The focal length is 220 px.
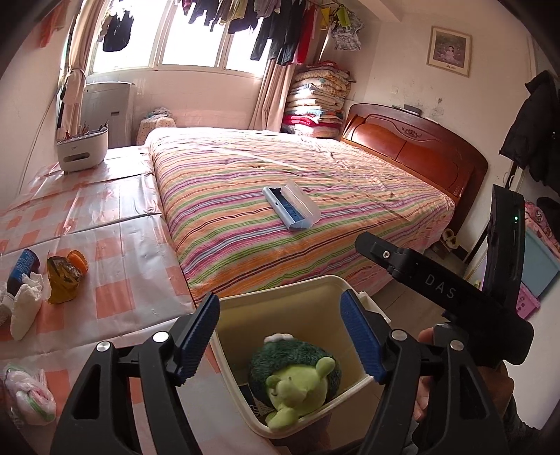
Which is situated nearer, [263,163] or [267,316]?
[267,316]

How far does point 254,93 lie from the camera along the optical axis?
2388 mm

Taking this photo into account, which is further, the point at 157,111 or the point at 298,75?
the point at 298,75

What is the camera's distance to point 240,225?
0.390 meters

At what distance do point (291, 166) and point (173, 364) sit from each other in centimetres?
81.6

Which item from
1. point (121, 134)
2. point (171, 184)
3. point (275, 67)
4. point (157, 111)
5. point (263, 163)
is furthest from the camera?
point (275, 67)

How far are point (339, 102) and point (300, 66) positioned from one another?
2.605 ft

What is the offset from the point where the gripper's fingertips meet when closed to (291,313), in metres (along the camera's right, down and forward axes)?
(0.017, 0.077, 0.177)

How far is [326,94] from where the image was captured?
84.24 inches

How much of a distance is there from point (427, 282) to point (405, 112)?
7.881 ft

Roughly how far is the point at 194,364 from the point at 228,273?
23.7cm

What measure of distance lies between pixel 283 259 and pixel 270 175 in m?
0.356

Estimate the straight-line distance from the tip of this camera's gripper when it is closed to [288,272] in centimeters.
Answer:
23.1

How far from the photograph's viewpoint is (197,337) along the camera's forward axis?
0.278 feet

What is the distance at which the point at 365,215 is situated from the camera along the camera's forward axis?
0.572 m

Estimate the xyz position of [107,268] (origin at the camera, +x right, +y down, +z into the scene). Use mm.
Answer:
(-253, 45, 238)

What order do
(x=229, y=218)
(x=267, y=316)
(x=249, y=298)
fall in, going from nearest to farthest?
1. (x=249, y=298)
2. (x=267, y=316)
3. (x=229, y=218)

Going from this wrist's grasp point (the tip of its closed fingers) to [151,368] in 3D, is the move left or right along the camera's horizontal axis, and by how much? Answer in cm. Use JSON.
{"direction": "left", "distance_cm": 4.5}

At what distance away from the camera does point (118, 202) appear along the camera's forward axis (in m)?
0.378

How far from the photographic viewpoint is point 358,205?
0.612 meters

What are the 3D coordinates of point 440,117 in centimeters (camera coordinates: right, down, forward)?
(155.1, -116.4, 140.1)

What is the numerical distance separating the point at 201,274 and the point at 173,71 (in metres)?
2.633

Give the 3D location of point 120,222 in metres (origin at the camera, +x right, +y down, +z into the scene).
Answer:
(-0.303, -0.029, 0.326)

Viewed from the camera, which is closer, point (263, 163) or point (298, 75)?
point (263, 163)

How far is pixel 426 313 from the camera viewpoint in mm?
1022

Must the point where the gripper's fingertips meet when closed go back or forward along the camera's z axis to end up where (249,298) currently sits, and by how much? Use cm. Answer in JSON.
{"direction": "forward", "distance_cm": 13.0}

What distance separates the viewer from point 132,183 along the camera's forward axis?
45.8cm
